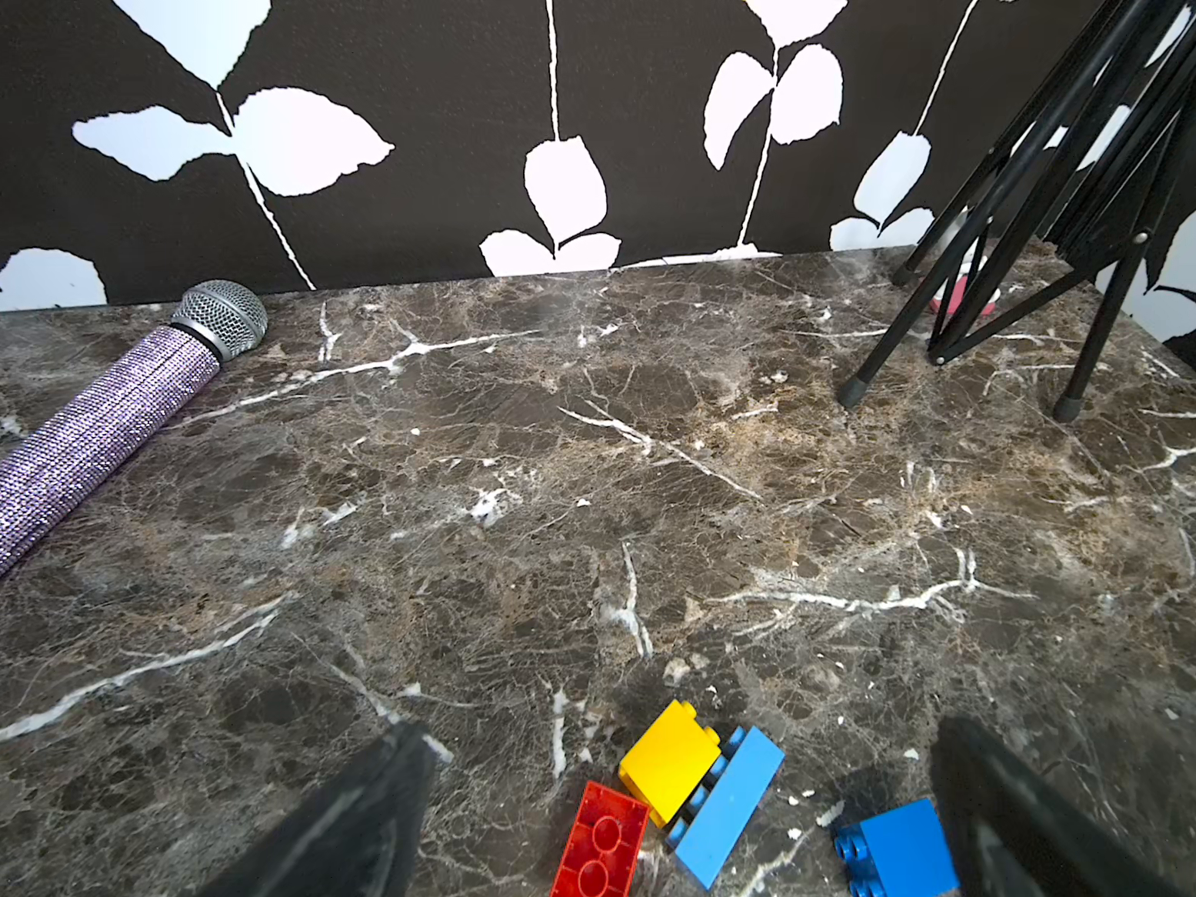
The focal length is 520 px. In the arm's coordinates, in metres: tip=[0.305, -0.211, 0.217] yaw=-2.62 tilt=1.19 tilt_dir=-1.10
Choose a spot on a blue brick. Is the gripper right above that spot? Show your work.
Blue brick: pixel (719, 809)
Spot straight below the gripper: (622, 852)
Gap right in the image ≈ 0.042 m
Gap up in the image ≈ 0.014 m
Image right, in the arm's axes = (cos(yaw), sin(yaw)) = (cos(-2.62), sin(-2.62)) = (-0.867, -0.498)
Image up, in the arm's axes = (-sin(yaw), cos(yaw)) = (0.498, -0.867)
Move = gap right * image right + gap up * image up = 0.042 * (-0.867, -0.498) + 0.014 * (0.498, -0.867) = (-0.029, -0.033) m
Goal = tip + move = (0.305, -0.211) + (-0.029, -0.033) = (0.276, -0.244) m
Distance to move = sqrt((-0.029)^2 + (-0.033)^2) = 0.044 m
Lined up (within 0.02 m)? 0.044 >= 0.02, so no
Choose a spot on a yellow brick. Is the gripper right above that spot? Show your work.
Yellow brick: pixel (667, 761)
Spot straight below the gripper: (622, 852)
Gap right in the image ≈ 0.018 m
Gap up in the image ≈ 0.032 m
Image right, in the arm's axes = (cos(yaw), sin(yaw)) = (cos(-2.62), sin(-2.62)) = (-0.867, -0.498)
Image up, in the arm's axes = (-sin(yaw), cos(yaw)) = (0.498, -0.867)
Move = gap right * image right + gap up * image up = 0.018 * (-0.867, -0.498) + 0.032 * (0.498, -0.867) = (0.000, -0.037) m
Goal = tip + move = (0.305, -0.211) + (0.000, -0.037) = (0.305, -0.248) m
Distance to move = sqrt(0.000^2 + (-0.037)^2) = 0.037 m
Lined up (within 0.02 m)? 0.037 >= 0.02, so no
